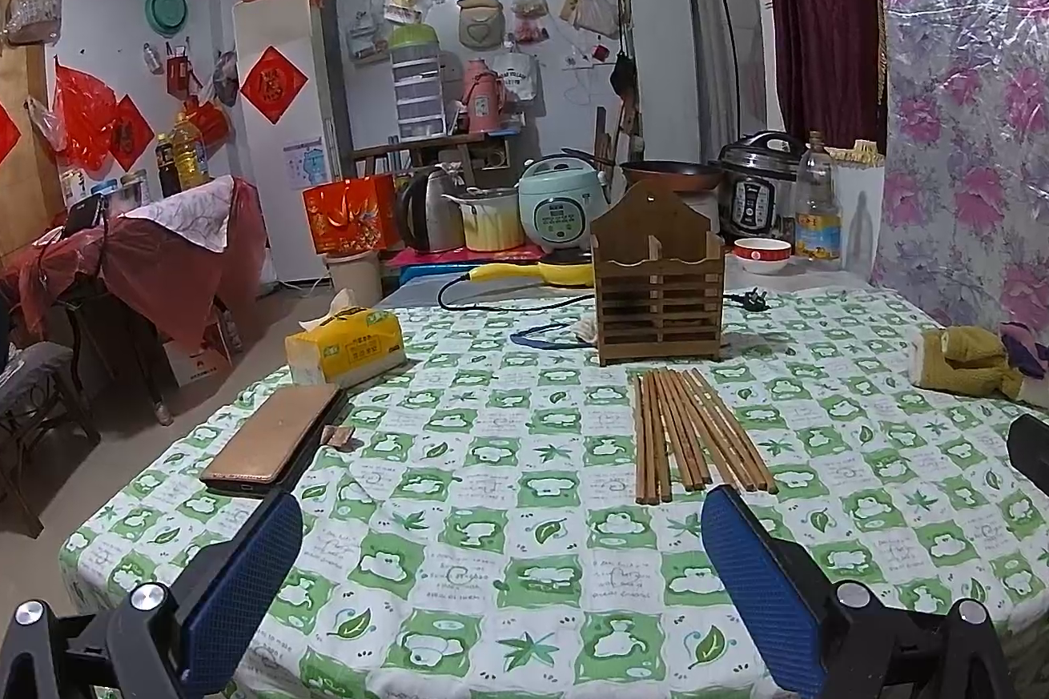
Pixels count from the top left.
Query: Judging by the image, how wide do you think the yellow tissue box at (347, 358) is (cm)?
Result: I'd say 8.6 cm.
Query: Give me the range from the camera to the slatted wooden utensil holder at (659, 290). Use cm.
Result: Depth: 51.6 cm.
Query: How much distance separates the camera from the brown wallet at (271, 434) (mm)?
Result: It's roughly 412 mm from the lens.
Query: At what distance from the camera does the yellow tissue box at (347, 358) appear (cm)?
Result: Estimated at 53.2 cm.
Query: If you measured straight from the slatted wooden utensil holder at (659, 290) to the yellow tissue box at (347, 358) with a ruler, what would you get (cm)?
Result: About 35.3 cm, straight-line.
